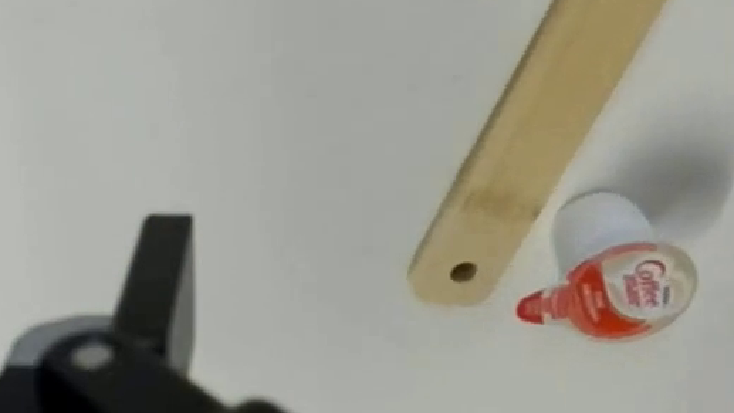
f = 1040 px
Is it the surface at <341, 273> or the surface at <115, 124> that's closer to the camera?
the surface at <115, 124>
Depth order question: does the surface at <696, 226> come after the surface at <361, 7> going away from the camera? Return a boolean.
true
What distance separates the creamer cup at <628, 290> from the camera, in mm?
275 millimeters
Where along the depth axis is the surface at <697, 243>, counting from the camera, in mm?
309 millimeters
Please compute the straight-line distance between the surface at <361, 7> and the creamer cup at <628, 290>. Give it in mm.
101 millimeters
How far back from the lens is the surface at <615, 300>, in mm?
276 millimeters
